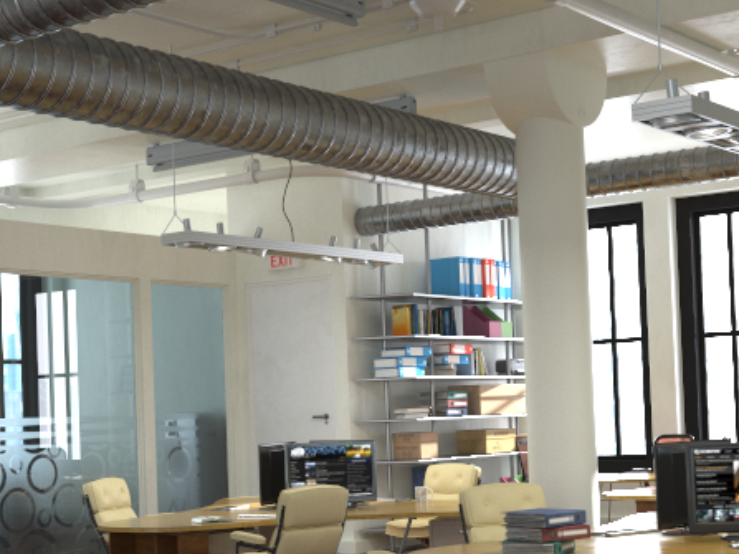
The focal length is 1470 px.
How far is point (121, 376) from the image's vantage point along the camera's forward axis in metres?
15.2

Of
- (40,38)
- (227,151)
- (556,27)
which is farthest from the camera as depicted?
(227,151)

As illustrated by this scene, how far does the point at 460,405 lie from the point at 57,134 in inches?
218

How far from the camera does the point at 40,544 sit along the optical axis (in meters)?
14.1

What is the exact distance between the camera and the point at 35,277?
47.2 feet

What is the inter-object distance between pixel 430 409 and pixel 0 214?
5.91m

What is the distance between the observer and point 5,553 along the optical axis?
13.7 meters

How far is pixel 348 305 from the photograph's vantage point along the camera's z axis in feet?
52.3

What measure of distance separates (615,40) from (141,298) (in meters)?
6.54

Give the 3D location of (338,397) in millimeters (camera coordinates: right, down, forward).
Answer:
(-352, 1314, 15887)

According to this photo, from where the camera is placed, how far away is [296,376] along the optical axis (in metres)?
16.3

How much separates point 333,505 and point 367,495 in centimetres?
162

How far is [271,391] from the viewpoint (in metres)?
16.5

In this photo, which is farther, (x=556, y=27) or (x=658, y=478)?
(x=556, y=27)

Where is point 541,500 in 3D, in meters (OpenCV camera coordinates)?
(1.16, 1.52, 9.98)

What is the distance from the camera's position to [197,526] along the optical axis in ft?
34.7

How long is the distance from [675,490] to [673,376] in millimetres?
9135

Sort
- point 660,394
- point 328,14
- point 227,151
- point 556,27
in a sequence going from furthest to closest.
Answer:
point 660,394 → point 227,151 → point 556,27 → point 328,14

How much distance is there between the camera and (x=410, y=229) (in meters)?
15.9

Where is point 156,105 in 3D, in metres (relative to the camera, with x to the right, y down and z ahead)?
(-1.31, -1.04, 8.93)

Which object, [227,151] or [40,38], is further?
[227,151]

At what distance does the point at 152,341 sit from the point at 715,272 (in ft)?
36.9

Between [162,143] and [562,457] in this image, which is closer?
[562,457]
